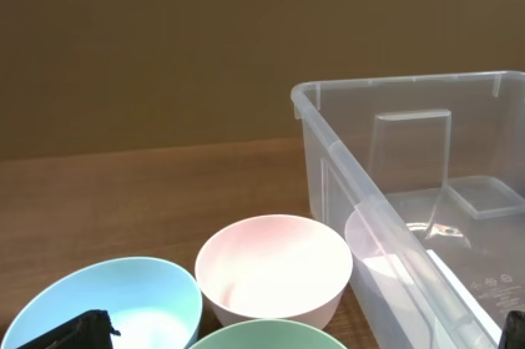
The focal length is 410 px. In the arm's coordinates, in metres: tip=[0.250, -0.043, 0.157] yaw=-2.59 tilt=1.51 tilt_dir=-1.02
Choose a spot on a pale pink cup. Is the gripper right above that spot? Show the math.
Pale pink cup: at (273, 268)
Where the gripper would land: below the picture
Gap right in the picture ≈ -0.030 m
Gap up in the picture ≈ 0.210 m
Picture right, in the arm's axes = (cos(yaw), sin(yaw)) = (cos(-2.59), sin(-2.59)) = (-0.852, -0.524)
Picture up, in the arm's axes = (-sin(yaw), cos(yaw)) = (0.524, -0.852)
Move = gap right * picture right + gap up * picture up = -0.030 * (-0.852, -0.524) + 0.210 * (0.524, -0.852) = (0.136, -0.163) m
New position = tip + move = (0.250, -0.043) + (0.136, -0.163) = (0.386, -0.206) m
Distance to move = sqrt(0.136^2 + (-0.163)^2) = 0.212 m
Lined up (within 0.02 m)? 0.212 >= 0.02, so no
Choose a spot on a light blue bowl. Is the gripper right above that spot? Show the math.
Light blue bowl: at (140, 287)
Where the gripper would land: below the picture
Gap right in the picture ≈ -0.130 m
Gap up in the picture ≈ 0.168 m
Picture right, in the arm's axes = (cos(yaw), sin(yaw)) = (cos(-2.59), sin(-2.59)) = (-0.852, -0.524)
Picture up, in the arm's axes = (-sin(yaw), cos(yaw)) = (0.524, -0.852)
Move = gap right * picture right + gap up * picture up = -0.130 * (-0.852, -0.524) + 0.168 * (0.524, -0.852) = (0.199, -0.075) m
New position = tip + move = (0.250, -0.043) + (0.199, -0.075) = (0.449, -0.118) m
Distance to move = sqrt(0.199^2 + (-0.075)^2) = 0.213 m
Lined up (within 0.02 m)? 0.213 >= 0.02, so no
